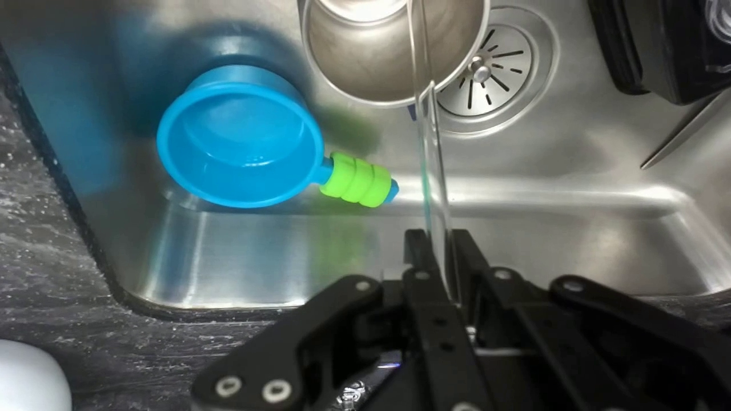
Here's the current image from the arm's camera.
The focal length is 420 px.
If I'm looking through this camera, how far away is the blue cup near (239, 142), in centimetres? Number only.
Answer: 35.1
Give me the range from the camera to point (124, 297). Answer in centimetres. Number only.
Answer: 27.3
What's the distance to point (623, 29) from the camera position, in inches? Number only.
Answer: 11.3
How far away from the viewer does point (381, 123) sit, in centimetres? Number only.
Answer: 36.5
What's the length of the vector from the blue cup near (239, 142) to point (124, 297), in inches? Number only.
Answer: 5.8
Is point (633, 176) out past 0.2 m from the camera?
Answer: Yes
